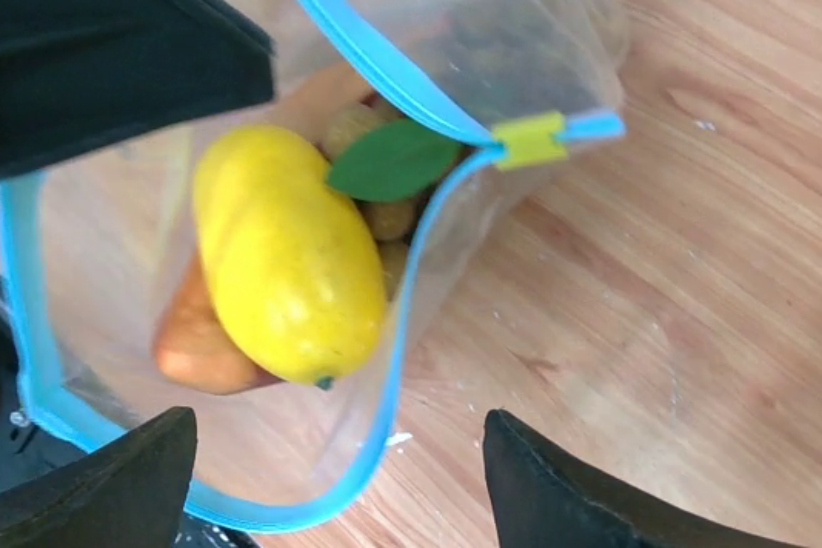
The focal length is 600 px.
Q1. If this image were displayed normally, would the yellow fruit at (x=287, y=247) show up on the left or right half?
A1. Left.

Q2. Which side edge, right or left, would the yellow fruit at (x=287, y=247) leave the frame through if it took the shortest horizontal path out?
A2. Left.

